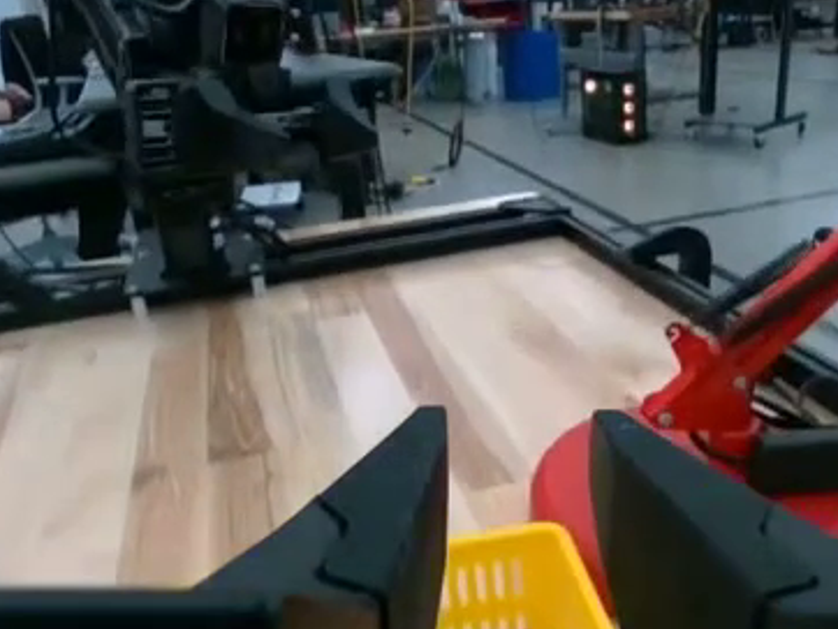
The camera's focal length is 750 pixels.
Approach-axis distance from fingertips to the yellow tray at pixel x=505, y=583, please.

About 5.3 inches.

